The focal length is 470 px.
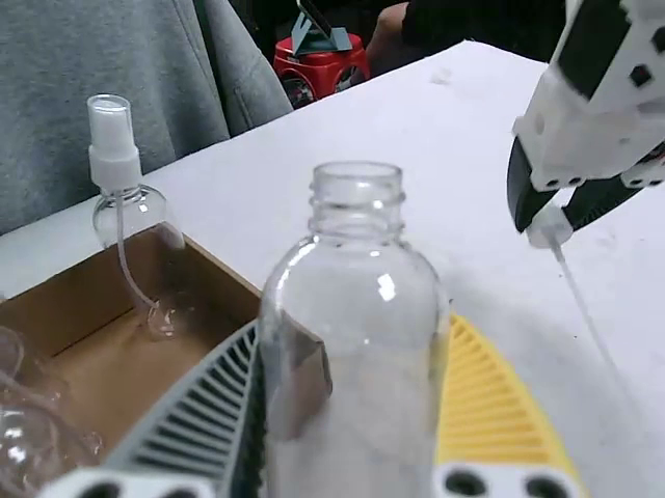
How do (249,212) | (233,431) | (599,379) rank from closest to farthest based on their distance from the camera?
(233,431) → (599,379) → (249,212)

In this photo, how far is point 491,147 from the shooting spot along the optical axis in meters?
0.469

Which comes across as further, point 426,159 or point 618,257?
point 426,159

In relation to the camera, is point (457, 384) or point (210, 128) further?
point (210, 128)

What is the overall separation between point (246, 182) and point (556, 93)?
0.349m

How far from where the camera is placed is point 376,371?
0.101m

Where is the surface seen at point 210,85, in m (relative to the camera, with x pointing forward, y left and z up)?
(0.569, 0.150, 0.200)

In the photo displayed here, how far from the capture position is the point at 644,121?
0.168 metres

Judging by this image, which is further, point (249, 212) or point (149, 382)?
point (249, 212)

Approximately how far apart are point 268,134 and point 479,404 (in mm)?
508

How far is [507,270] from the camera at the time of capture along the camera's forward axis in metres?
0.330

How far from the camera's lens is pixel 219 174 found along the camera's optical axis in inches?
19.56

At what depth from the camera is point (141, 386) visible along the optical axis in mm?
293

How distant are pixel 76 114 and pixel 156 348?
0.268m

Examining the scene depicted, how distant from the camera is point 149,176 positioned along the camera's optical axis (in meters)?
0.510

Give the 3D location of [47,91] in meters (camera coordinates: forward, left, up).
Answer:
(0.422, 0.257, 0.143)

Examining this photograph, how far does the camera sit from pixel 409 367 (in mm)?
102

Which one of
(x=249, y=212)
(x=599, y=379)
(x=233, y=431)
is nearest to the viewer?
(x=233, y=431)

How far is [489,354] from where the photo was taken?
10.7 cm

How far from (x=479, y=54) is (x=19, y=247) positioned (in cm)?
61.6

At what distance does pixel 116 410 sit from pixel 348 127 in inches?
15.26

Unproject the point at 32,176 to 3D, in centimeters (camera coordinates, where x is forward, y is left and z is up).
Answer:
(43.8, 28.0, 6.9)
